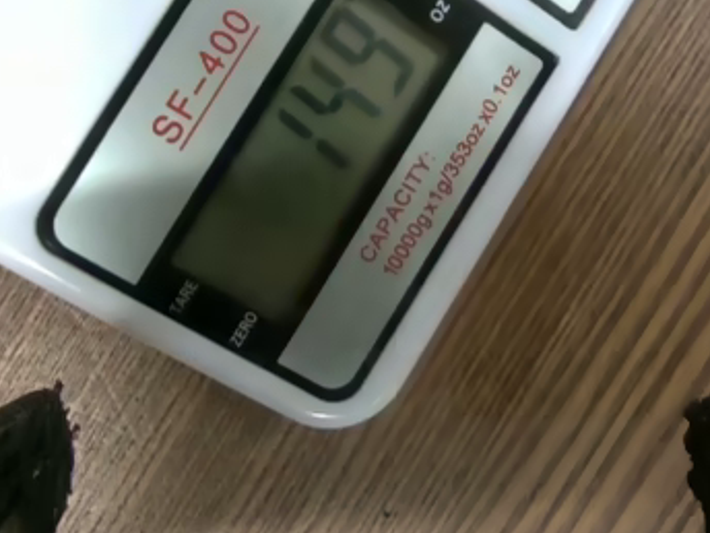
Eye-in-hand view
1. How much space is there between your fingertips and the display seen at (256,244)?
0.035 m
